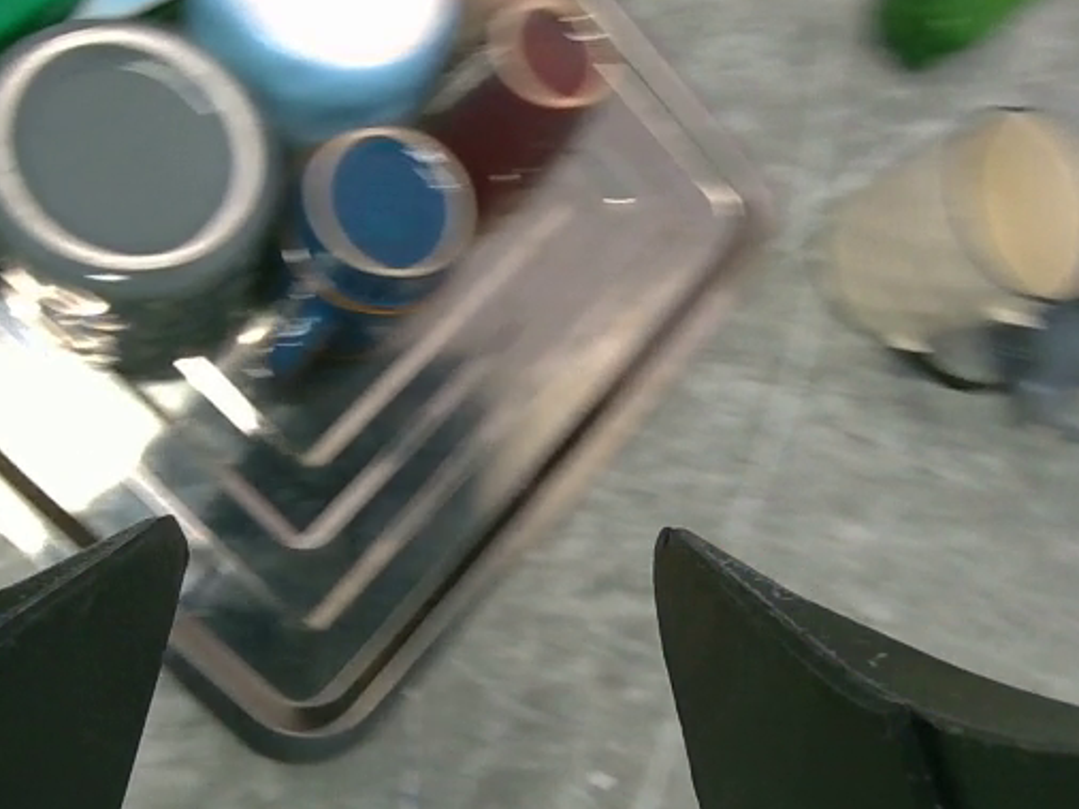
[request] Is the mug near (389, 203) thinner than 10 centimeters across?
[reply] Yes.
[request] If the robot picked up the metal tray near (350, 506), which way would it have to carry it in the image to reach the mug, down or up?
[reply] up
